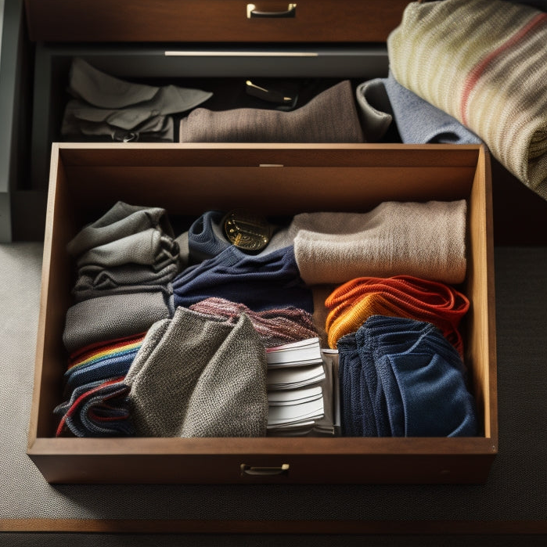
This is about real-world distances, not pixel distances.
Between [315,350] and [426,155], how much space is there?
1.26 feet

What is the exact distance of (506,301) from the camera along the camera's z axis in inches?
59.6

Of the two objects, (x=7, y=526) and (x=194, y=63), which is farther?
(x=194, y=63)

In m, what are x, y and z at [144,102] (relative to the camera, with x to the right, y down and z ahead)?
(-0.26, -0.34, 1.66)

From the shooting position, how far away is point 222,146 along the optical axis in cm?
139

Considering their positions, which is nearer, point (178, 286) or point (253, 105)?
point (178, 286)

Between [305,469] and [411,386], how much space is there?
200 millimetres

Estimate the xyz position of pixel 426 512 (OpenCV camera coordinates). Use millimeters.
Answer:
(239, 374, 1306)

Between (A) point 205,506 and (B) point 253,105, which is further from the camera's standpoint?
(B) point 253,105

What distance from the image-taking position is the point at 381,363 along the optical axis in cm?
128

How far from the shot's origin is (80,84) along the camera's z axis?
64.4 inches

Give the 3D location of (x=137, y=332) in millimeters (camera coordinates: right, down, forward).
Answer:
(-219, 96, 1343)

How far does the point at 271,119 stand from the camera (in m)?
1.54

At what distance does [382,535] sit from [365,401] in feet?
0.70

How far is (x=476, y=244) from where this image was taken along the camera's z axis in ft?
4.50

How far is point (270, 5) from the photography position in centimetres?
162

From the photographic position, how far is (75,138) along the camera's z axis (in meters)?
1.64

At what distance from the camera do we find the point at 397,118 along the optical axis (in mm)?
1557

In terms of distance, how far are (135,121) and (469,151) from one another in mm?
649

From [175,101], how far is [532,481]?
97 centimetres

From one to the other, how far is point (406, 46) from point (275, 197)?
355mm
